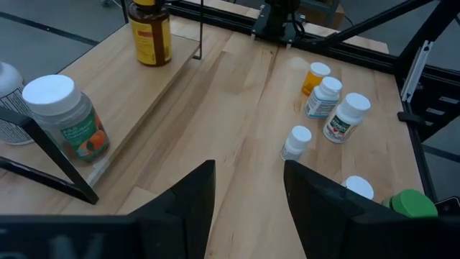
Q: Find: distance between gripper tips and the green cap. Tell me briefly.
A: Around 295 mm to the green cap.
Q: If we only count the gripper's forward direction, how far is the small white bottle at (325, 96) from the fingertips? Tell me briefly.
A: Still 364 mm.
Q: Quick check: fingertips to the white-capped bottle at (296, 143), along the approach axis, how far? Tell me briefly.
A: Estimated 259 mm.
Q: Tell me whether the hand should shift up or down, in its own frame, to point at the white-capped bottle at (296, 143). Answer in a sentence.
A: Go down.
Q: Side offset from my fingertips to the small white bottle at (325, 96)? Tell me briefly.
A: Approximately 176 mm to the right.
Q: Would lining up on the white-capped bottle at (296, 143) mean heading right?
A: Yes.
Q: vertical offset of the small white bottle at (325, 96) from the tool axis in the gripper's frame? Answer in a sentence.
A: It's 37 mm down in the gripper's frame.
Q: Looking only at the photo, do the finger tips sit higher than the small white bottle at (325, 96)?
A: No.
